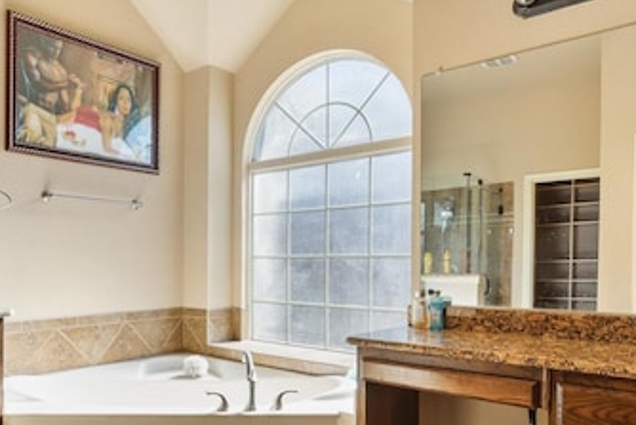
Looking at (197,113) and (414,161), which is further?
(197,113)

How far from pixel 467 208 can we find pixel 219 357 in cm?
172

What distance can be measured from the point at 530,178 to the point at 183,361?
2.11 m

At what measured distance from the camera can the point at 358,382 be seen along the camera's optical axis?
235cm

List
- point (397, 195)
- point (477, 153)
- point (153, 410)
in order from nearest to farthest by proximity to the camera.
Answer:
point (153, 410) < point (477, 153) < point (397, 195)

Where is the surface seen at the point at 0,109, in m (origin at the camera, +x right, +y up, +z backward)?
(-1.59, 0.52, -2.78)

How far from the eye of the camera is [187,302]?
12.1ft

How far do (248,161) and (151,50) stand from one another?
903mm

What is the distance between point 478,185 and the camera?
8.86ft

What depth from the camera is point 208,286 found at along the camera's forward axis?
364 cm

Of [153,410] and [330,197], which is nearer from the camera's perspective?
[153,410]

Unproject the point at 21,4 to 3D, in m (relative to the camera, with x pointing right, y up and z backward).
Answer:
(-1.51, 1.07, -2.90)

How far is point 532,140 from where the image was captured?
2604mm

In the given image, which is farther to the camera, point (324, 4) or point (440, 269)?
point (324, 4)

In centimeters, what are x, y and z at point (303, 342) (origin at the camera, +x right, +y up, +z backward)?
(-10, -79, -357)

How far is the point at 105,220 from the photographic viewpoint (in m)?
3.27

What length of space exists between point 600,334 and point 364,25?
1.90 metres

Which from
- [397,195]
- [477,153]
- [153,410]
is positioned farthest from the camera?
[397,195]

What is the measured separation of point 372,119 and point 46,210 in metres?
1.84

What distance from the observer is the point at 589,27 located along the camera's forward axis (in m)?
2.50

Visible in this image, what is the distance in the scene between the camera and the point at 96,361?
3118mm

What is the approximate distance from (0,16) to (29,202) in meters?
0.93

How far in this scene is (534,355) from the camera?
1.98 m
